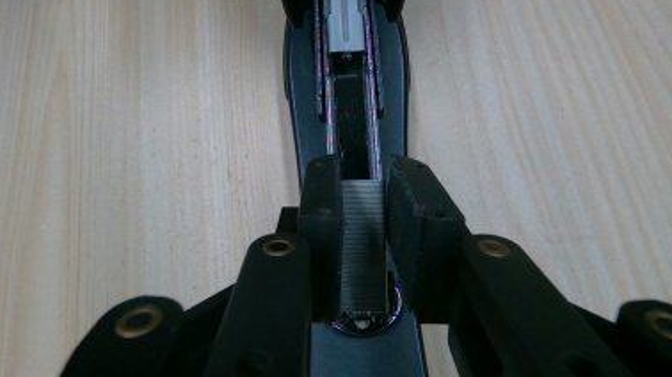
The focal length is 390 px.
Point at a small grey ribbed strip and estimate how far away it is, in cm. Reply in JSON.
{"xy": [363, 244], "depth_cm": 10.2}
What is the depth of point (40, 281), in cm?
15.8
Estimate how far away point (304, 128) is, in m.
0.153
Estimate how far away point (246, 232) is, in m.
0.159
